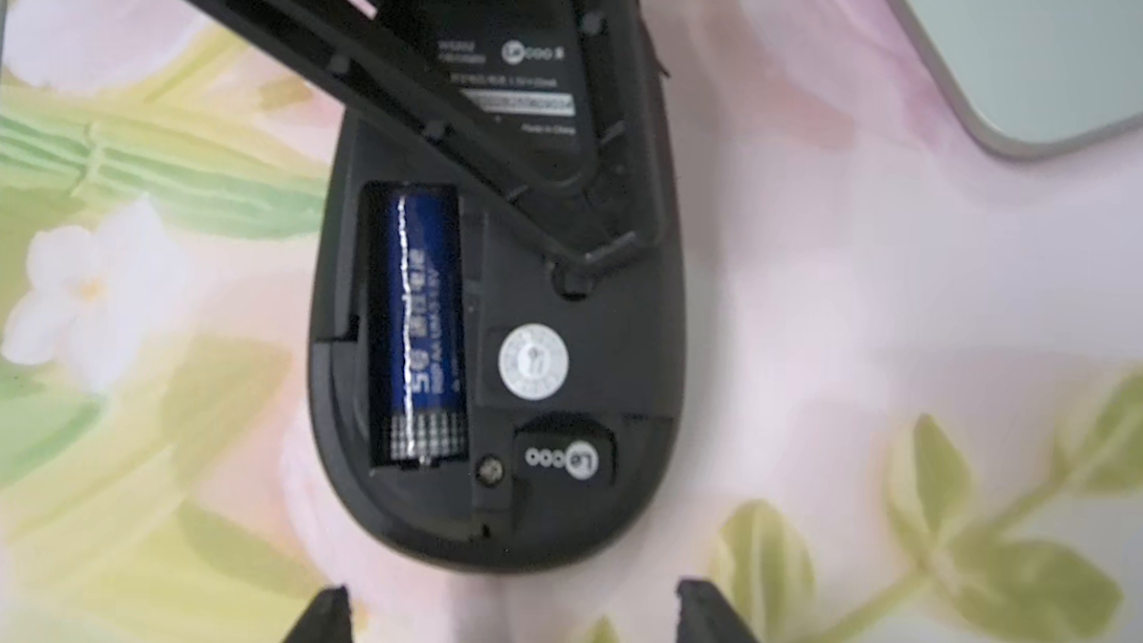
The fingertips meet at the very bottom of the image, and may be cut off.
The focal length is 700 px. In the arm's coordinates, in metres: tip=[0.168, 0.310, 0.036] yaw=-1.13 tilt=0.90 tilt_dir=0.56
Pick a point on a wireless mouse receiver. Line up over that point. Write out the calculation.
Wireless mouse receiver: pixel (564, 457)
Where the gripper would land: (537, 613)
Gap right in the picture ~ 0.007 m
Gap up in the picture ~ 0.021 m
Picture right, in the arm's axes = (cos(yaw), sin(yaw)) = (cos(-1.13), sin(-1.13)) = (0.427, -0.904)
Picture up, in the arm's axes = (-sin(yaw), cos(yaw)) = (0.904, 0.427)
Move = gap right * picture right + gap up * picture up = 0.007 * (0.427, -0.904) + 0.021 * (0.904, 0.427) = (0.022, 0.003) m
Target = tip + move = (0.168, 0.310) + (0.022, 0.003) = (0.190, 0.313) m
Distance to move = sqrt(0.022**2 + 0.003**2) = 0.022 m
Lined up before the move (within 0.02 m)? 0.022 >= 0.02, so no
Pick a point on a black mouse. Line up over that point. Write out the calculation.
Black mouse: pixel (491, 373)
Where the gripper would land: (537, 613)
Gap right in the picture ~ -0.004 m
Gap up in the picture ~ 0.032 m
Picture right, in the arm's axes = (cos(yaw), sin(yaw)) = (cos(-1.13), sin(-1.13)) = (0.427, -0.904)
Picture up, in the arm's axes = (-sin(yaw), cos(yaw)) = (0.904, 0.427)
Move = gap right * picture right + gap up * picture up = -0.004 * (0.427, -0.904) + 0.032 * (0.904, 0.427) = (0.027, 0.017) m
Target = tip + move = (0.168, 0.310) + (0.027, 0.017) = (0.195, 0.327) m
Distance to move = sqrt(0.027**2 + 0.017**2) = 0.032 m
Lined up before the move (within 0.02 m)? 0.032 >= 0.02, so no
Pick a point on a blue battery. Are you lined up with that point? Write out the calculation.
Blue battery: pixel (427, 329)
Where the gripper would land: (537, 613)
Gap right in the picture ~ -0.014 m
Gap up in the picture ~ 0.039 m
Picture right, in the arm's axes = (cos(yaw), sin(yaw)) = (cos(-1.13), sin(-1.13)) = (0.427, -0.904)
Picture up, in the arm's axes = (-sin(yaw), cos(yaw)) = (0.904, 0.427)
Move = gap right * picture right + gap up * picture up = -0.014 * (0.427, -0.904) + 0.039 * (0.904, 0.427) = (0.029, 0.029) m
Target = tip + move = (0.168, 0.310) + (0.029, 0.029) = (0.197, 0.339) m
Distance to move = sqrt(0.029**2 + 0.029**2) = 0.041 m
Lined up (within 0.02 m)? 0.041 >= 0.02, so no
